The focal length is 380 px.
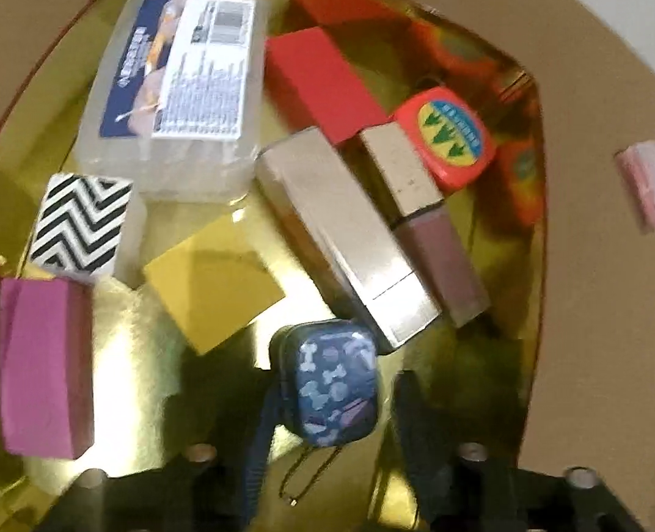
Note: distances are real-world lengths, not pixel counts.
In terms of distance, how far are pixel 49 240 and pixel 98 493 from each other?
0.076 metres

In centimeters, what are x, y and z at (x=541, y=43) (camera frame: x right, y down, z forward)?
(16.9, -18.3, 23.2)

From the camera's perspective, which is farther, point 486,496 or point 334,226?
point 334,226

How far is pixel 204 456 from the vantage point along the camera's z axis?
2.99 inches

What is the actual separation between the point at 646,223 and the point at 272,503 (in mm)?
316

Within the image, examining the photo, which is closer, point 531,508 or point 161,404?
point 531,508

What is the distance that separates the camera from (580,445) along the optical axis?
16.1cm

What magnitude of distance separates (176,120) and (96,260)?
0.164 ft

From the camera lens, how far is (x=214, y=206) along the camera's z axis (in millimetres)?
136

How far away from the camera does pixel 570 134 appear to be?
212mm

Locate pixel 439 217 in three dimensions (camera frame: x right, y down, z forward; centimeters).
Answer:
(4.1, -1.8, 13.6)

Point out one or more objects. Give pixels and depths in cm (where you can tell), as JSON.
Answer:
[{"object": "gold-lined tin", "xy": [526, 256]}, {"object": "small blue bone-print case", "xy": [327, 383], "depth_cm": 10.9}, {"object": "wooden table", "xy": [617, 72]}]

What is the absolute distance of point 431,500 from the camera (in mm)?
66

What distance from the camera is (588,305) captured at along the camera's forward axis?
0.596 ft

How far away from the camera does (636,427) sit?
17.7cm

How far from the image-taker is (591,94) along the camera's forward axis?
0.237 m

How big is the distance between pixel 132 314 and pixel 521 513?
13.0 centimetres

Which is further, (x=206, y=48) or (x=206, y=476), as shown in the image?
(x=206, y=48)
